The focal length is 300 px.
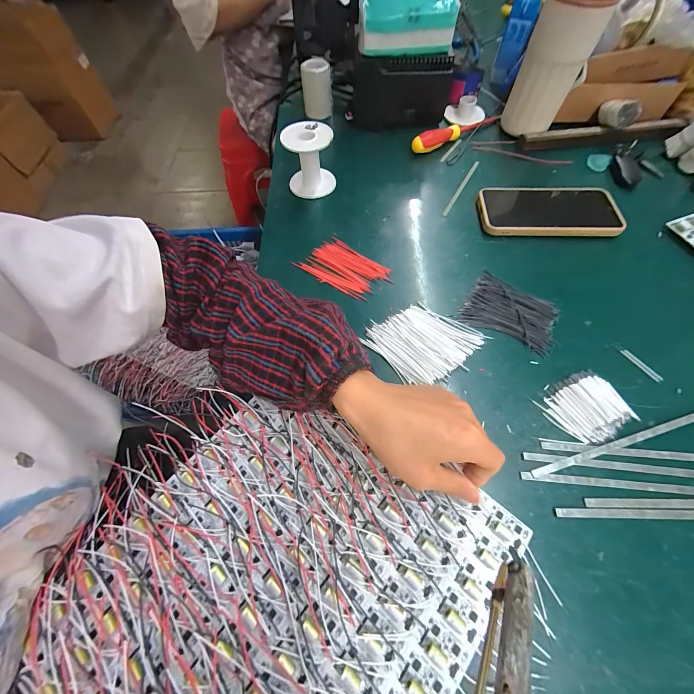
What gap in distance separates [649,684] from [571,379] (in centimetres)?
20.6

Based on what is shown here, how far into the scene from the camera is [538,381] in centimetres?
28.7

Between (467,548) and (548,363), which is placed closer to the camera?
(467,548)

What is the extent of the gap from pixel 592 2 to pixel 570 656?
0.626m

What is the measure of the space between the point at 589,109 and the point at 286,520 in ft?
2.258

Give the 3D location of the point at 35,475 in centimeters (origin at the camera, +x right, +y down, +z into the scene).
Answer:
(-19.9, 8.2, 19.0)

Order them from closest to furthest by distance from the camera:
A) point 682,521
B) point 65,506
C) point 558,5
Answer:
point 65,506 → point 682,521 → point 558,5

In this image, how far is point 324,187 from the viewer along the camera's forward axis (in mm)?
424

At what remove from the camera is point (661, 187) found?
0.415 metres

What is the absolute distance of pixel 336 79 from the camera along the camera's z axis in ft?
1.596

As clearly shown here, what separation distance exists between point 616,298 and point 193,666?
0.495 metres

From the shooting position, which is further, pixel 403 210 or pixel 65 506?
pixel 403 210

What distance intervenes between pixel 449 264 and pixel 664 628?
341mm

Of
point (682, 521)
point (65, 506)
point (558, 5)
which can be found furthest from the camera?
point (558, 5)

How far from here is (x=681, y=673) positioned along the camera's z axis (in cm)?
19.3

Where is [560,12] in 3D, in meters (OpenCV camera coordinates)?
(0.256, -0.402, 0.358)

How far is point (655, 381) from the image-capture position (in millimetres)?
286

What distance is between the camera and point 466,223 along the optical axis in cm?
39.2

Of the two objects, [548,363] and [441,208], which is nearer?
[548,363]

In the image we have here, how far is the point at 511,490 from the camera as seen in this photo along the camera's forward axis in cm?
24.3

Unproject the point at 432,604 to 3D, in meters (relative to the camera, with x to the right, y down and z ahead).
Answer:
(0.060, 0.179, 0.208)

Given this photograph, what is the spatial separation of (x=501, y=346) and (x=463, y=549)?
189 millimetres

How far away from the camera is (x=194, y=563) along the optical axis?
219 millimetres
